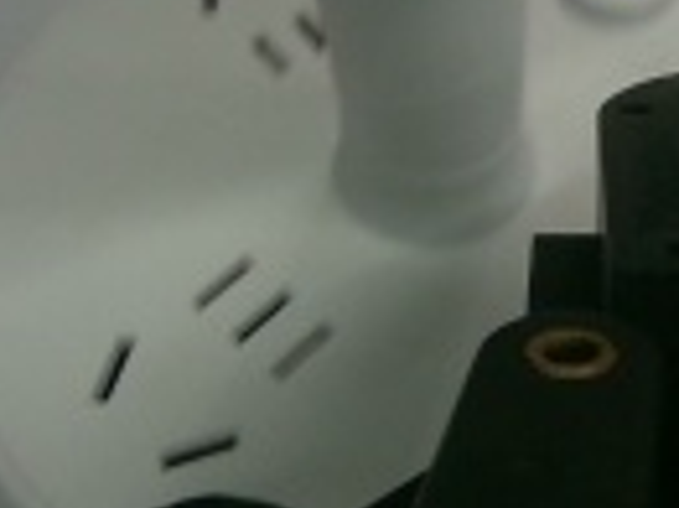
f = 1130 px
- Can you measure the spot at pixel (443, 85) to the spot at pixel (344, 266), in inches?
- Approximately 1.1 in.
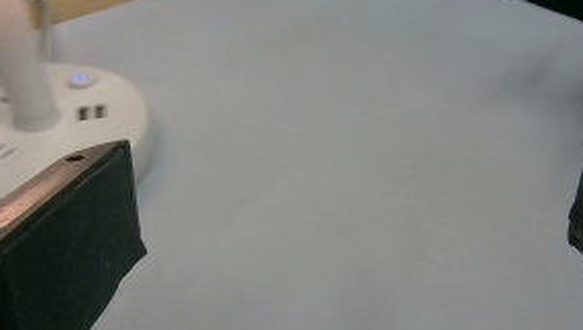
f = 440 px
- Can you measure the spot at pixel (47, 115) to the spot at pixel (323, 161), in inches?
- Approximately 6.3 in.
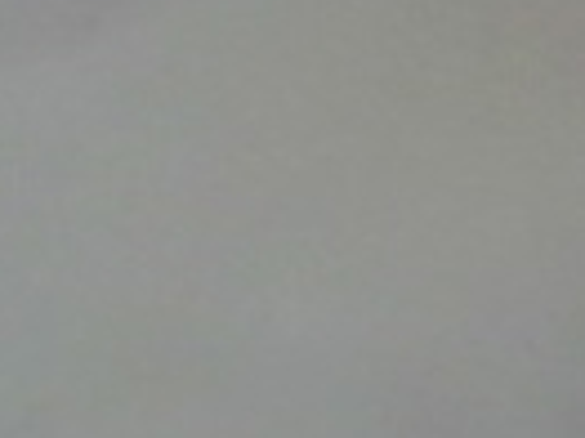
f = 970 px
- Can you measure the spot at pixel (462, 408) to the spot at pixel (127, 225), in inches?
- Approximately 3.2 in.
